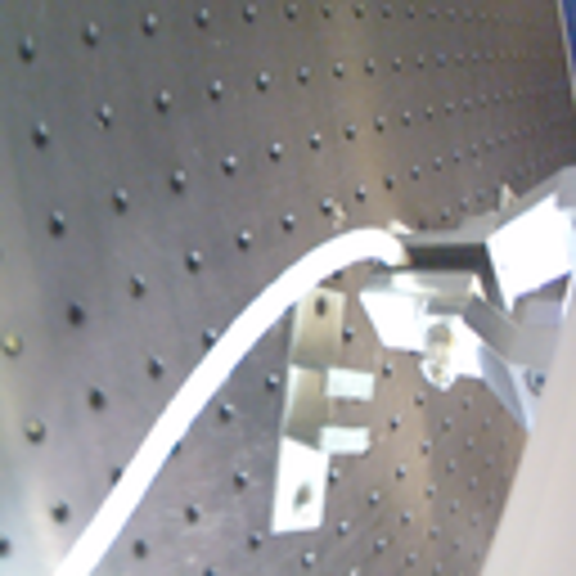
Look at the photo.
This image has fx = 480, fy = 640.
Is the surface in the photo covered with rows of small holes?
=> Yes, small holes run in rows across the surface.
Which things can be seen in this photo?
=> A metal surface with rows of holes, a white cable, a metal bracket with two pale tabs, and a metal assembly at the right.
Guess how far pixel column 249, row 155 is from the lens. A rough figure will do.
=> 20 centimeters
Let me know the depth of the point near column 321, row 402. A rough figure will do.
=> 22 centimeters
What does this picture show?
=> A tilted, slightly blurry close view shows a white cable curving over a perforated metal surface towards a shiny metal assembly, with a silvery bracket nearby.
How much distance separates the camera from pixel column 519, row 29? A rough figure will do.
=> 38 centimeters
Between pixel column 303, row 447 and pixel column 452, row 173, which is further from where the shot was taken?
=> pixel column 452, row 173
